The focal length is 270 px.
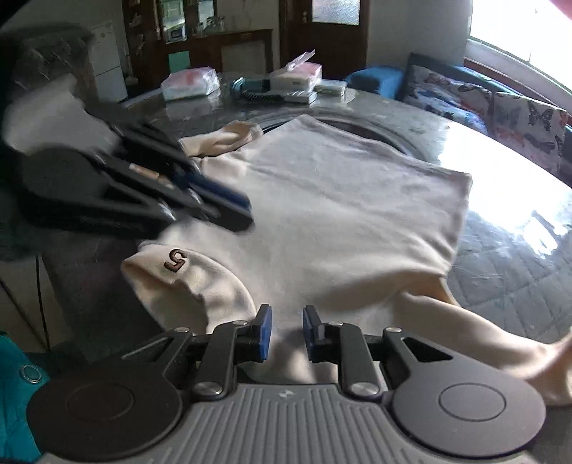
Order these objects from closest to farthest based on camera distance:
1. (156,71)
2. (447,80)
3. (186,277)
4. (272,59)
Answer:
(186,277) < (447,80) < (272,59) < (156,71)

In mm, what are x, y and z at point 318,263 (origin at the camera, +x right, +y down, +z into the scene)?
(25, 13, 207)

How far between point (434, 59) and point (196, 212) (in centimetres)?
218.8

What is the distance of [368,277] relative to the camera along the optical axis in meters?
0.19

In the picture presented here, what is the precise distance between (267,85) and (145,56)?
3844mm

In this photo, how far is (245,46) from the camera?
2018mm

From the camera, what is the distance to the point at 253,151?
1.178 feet

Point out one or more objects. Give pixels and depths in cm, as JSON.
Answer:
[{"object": "sweatshirt", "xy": [322, 214], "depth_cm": 25.1}]

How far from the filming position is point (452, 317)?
156 mm

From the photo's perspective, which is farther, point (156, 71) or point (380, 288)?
point (156, 71)

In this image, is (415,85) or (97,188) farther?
(415,85)

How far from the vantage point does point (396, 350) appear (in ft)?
0.24

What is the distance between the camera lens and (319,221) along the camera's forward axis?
24.3 cm

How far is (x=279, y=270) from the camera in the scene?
0.20m

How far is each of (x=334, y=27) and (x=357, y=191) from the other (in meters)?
2.33

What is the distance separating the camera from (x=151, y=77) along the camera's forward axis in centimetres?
281.6

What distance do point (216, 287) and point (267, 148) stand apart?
0.26 m

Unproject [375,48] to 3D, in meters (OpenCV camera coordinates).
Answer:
(0.704, -1.571, 1.575)
